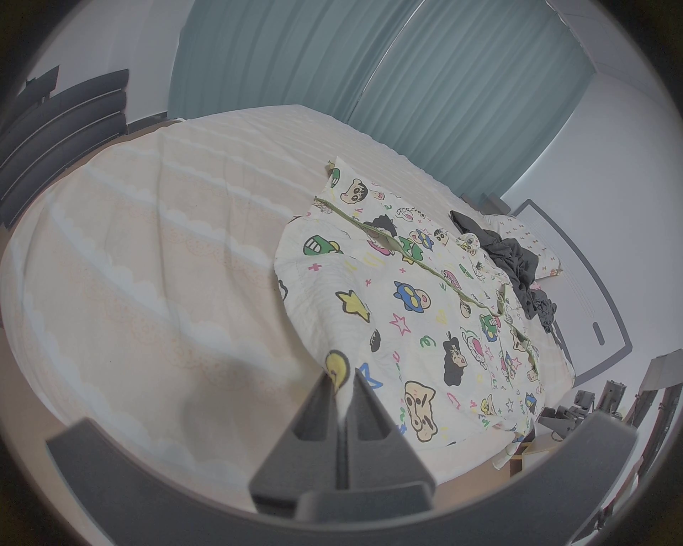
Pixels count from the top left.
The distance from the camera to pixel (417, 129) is 45.1 inches.
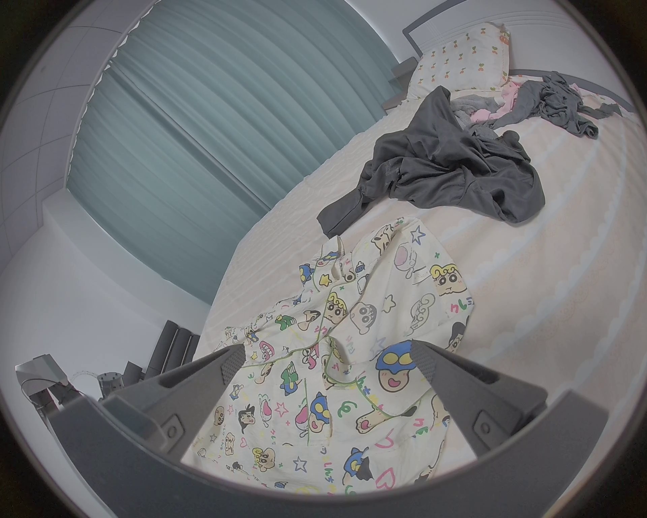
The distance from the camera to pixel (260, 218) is 60.7 inches.
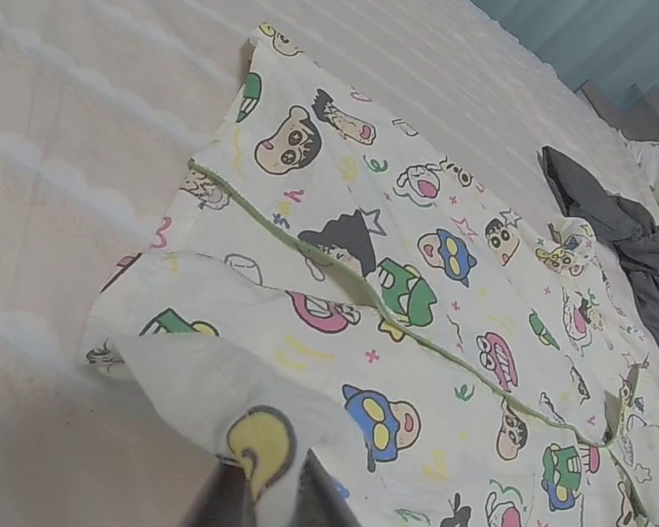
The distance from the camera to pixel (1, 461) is 4.5 inches.
